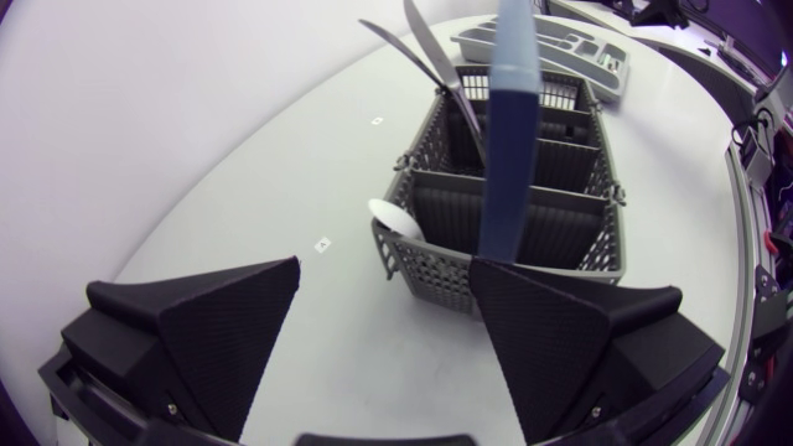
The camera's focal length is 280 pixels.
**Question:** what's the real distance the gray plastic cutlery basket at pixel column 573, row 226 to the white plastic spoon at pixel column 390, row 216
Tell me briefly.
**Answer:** That's roughly 12.4 cm.

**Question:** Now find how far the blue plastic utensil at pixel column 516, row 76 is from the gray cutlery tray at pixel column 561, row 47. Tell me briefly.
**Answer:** ~57.9 cm

